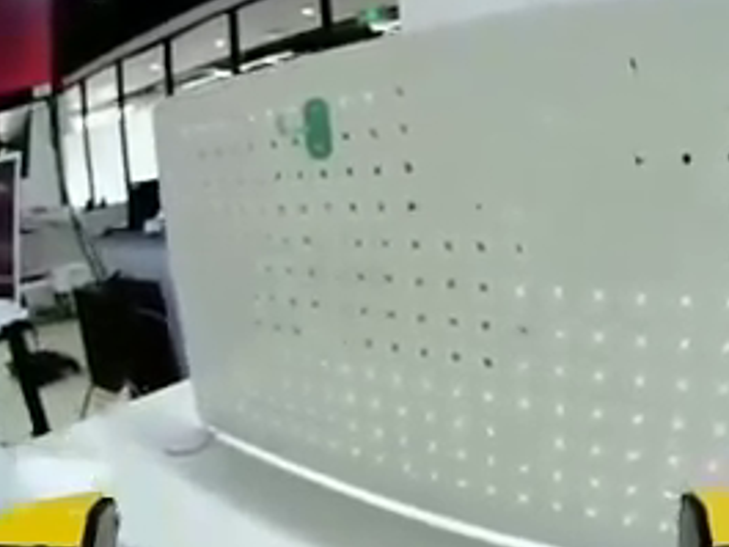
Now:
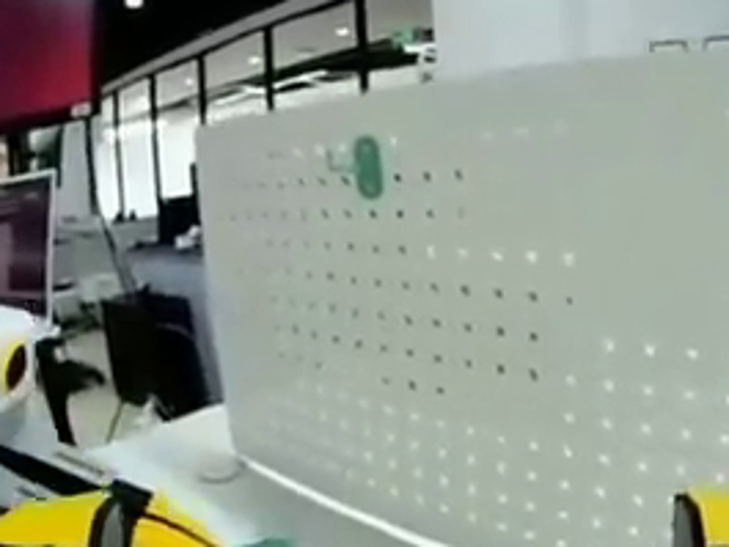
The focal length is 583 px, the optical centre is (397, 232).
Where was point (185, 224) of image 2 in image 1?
[153, 207]
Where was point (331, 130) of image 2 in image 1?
[281, 94]
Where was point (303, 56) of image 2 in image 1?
[269, 37]
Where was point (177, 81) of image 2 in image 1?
[143, 66]
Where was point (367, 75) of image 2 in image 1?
[328, 50]
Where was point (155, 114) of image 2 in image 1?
[122, 100]
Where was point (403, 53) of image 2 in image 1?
[368, 31]
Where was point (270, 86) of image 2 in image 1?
[237, 69]
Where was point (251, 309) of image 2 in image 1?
[212, 277]
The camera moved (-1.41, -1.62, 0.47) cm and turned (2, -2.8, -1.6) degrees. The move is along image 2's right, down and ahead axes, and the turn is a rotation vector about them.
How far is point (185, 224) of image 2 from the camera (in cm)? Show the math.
Match in image 1: (153, 207)
Lens distortion: too large to triangulate
Depth by eye ≈ 290.8 cm
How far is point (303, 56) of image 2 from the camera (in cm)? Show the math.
Match in image 1: (269, 37)
Lens distortion: too large to triangulate
Depth by eye ≈ 453.5 cm
